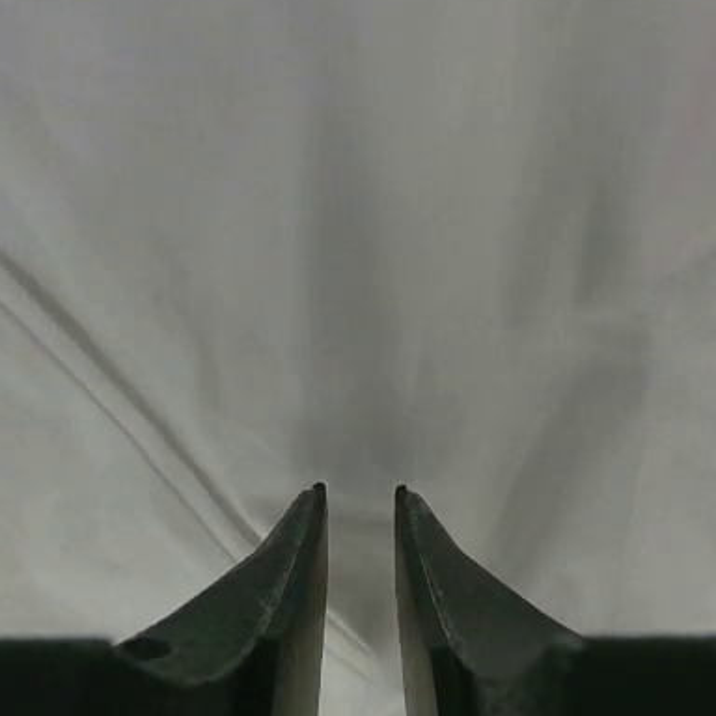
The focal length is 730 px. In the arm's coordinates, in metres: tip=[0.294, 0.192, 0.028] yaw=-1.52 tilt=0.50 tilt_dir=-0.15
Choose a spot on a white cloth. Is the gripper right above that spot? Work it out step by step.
White cloth: pixel (163, 245)
Where the gripper would land: (352, 471)
Gap right in the picture: about -0.035 m
Gap up in the picture: about 0.052 m
Picture right, in the arm's axes = (cos(yaw), sin(yaw)) = (cos(-1.52), sin(-1.52)) = (0.051, -0.999)
Picture up, in the arm's axes = (-sin(yaw), cos(yaw)) = (0.999, 0.051)
Move = gap right * picture right + gap up * picture up = -0.035 * (0.051, -0.999) + 0.052 * (0.999, 0.051) = (0.050, 0.038) m
New position = tip + move = (0.294, 0.192) + (0.050, 0.038) = (0.344, 0.230) m
Distance to move = sqrt(0.050^2 + 0.038^2) = 0.063 m
Lined up (within 0.02 m)? 0.063 >= 0.02, so no
